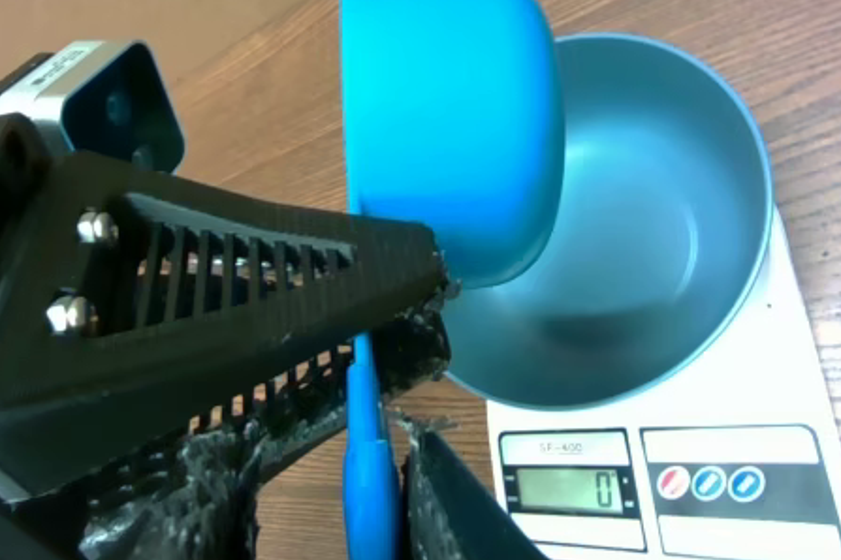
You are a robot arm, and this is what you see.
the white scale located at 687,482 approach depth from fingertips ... 13.2 cm.
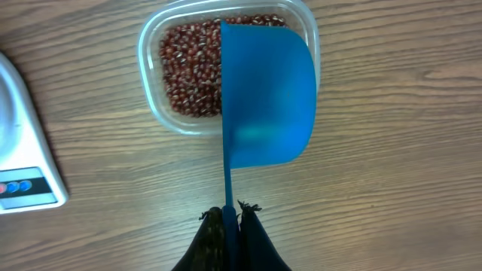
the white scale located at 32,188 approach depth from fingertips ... 16.5 cm.
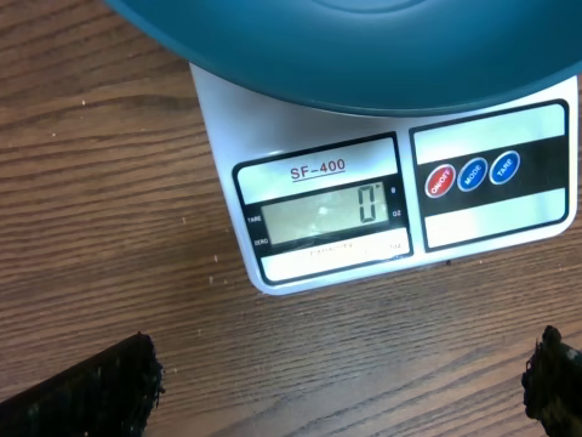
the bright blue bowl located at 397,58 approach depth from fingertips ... 6.1 cm.
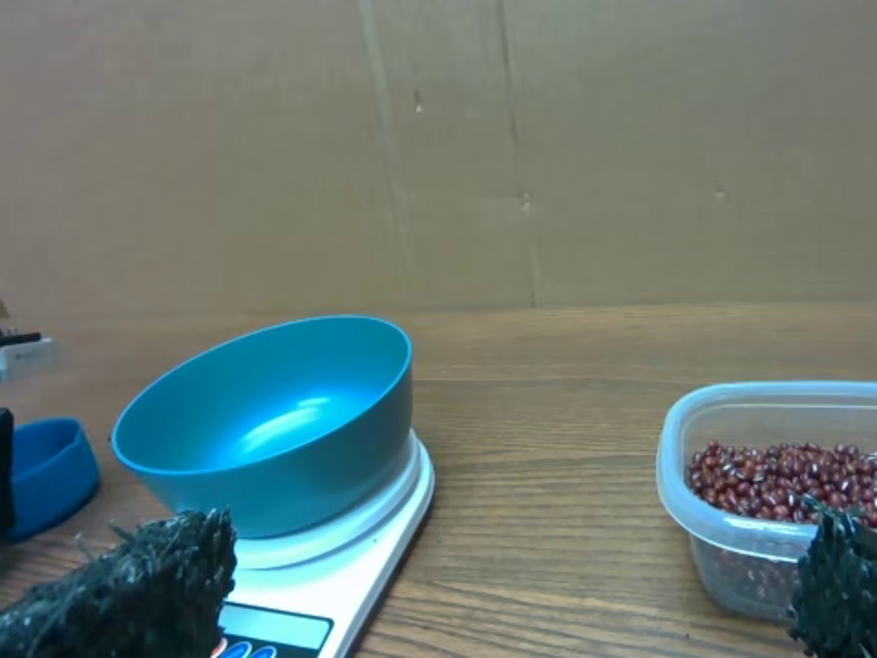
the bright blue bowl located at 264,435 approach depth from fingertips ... 26.4 cm.
